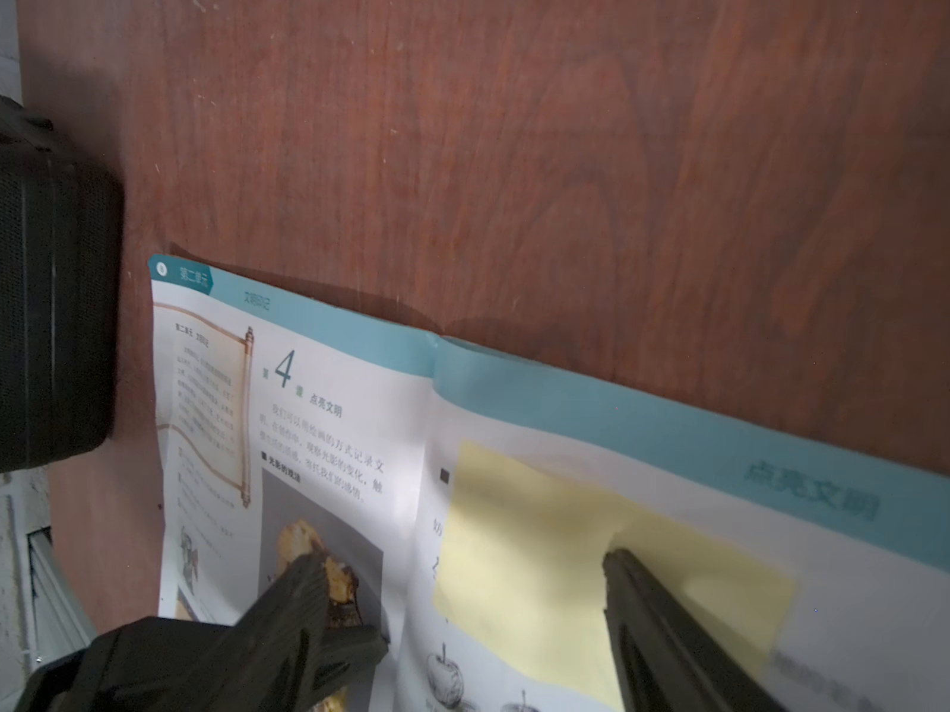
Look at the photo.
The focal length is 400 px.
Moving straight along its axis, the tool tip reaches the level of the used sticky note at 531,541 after 14 mm.
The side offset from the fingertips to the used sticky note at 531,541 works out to 16 mm right.
